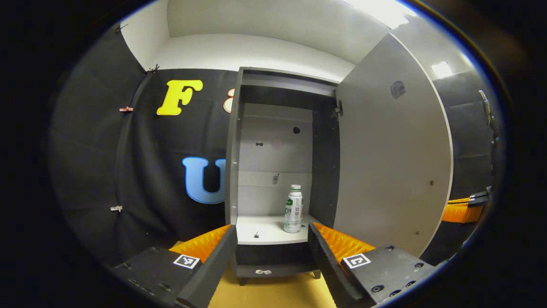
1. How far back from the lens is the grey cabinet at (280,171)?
about 28.7 inches
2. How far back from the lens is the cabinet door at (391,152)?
about 10.7 inches
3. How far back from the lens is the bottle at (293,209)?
about 19.5 inches
